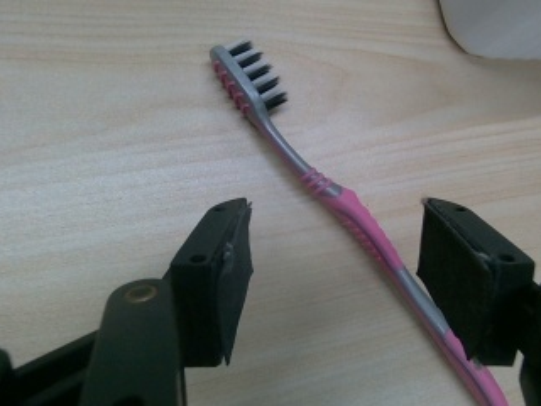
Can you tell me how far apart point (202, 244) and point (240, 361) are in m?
0.071

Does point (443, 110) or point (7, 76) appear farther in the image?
point (443, 110)

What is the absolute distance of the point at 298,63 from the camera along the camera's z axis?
0.151 meters

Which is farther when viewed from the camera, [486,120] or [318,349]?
[486,120]

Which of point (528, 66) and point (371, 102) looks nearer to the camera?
point (371, 102)

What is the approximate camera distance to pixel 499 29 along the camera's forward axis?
0.149m

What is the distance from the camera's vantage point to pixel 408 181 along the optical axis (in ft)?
0.509

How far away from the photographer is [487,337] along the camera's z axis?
0.070 m

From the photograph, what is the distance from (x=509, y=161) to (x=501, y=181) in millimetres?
12

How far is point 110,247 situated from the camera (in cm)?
12.6

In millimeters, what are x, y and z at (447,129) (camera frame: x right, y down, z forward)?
(82, -34, 163)

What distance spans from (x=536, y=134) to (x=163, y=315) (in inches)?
7.80

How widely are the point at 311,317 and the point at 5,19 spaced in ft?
0.481

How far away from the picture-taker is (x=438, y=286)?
0.087 metres

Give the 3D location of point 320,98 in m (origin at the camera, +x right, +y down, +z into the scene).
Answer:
(0.021, -0.043, 0.151)

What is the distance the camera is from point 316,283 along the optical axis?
14.0 cm

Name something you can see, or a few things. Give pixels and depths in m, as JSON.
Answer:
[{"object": "toothbrush", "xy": [340, 198], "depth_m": 0.135}]

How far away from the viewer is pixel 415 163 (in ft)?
0.515
